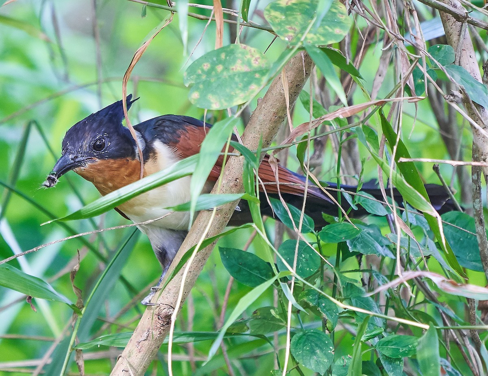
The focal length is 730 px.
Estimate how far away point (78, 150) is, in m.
0.702
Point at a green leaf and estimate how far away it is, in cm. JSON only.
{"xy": [127, 336], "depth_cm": 58.3}
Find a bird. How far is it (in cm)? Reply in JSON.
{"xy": [160, 153], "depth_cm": 71.5}
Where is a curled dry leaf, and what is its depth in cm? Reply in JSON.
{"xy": [127, 75], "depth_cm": 51.1}
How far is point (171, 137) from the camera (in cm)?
72.4
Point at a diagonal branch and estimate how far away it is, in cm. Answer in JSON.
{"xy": [230, 184], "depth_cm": 53.6}
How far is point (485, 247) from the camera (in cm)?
55.3
